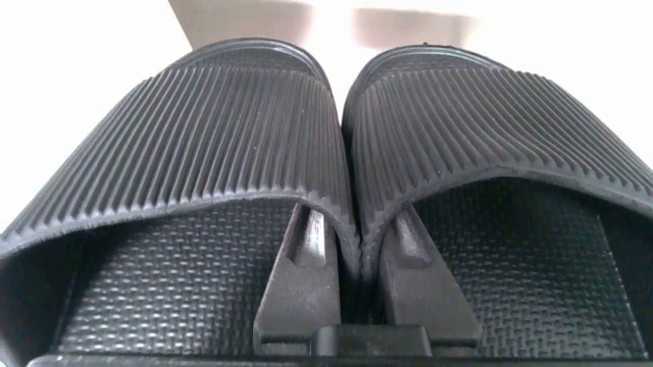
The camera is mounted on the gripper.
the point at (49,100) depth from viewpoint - 0.265 m.
